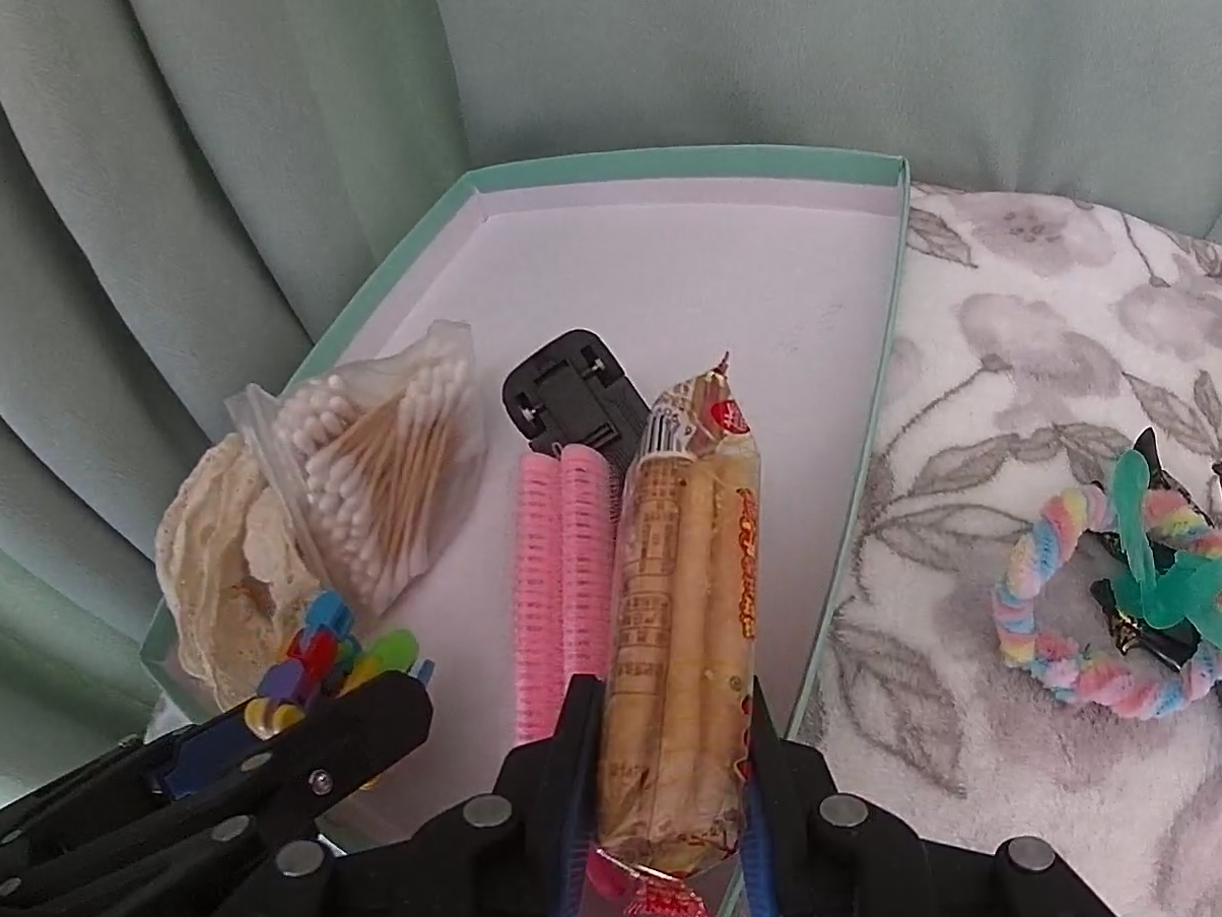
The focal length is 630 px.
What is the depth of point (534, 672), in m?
0.136
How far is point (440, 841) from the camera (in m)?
0.071
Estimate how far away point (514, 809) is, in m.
0.078
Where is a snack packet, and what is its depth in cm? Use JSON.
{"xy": [686, 540], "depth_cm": 10.3}
